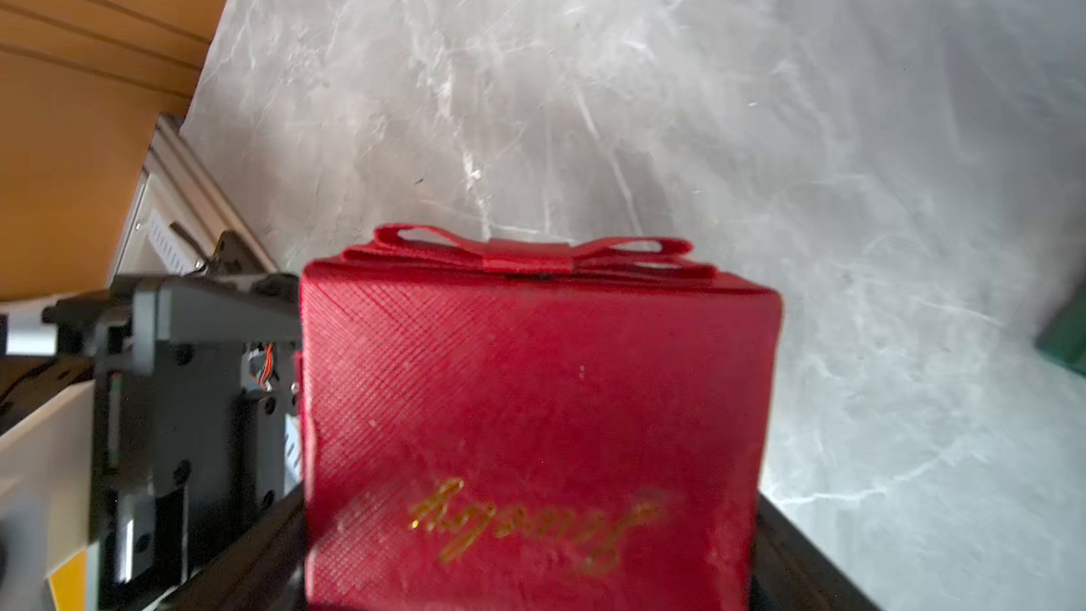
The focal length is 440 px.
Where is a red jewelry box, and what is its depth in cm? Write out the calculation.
Position in the image: (534, 398)
Edges: (304, 434), (764, 438)
Span in pixels = sqrt((764 - 304)^2 + (438 - 434)^2) = 460 px
Actual span ≈ 7.8 cm
Depth = focal length * actual span / span in pixels = 440 * 7.8 / 460 = 7.5 cm
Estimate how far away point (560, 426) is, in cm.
7.4
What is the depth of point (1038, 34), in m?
0.19
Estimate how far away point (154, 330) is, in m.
0.15
